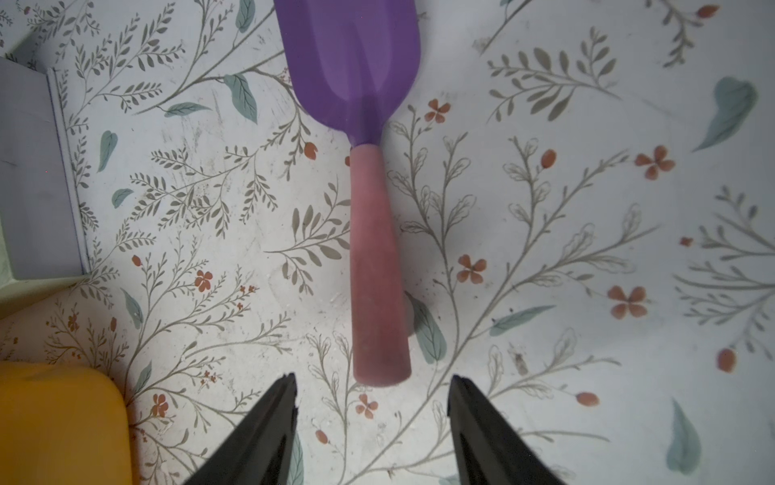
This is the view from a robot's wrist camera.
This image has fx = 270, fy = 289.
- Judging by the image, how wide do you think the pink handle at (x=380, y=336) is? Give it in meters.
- 0.022 m
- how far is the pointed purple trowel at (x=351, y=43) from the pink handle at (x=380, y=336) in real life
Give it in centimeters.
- 13.7 cm
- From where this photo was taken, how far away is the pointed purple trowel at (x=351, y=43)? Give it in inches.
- 5.6 in
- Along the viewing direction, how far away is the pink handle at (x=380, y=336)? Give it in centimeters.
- 11.4 cm
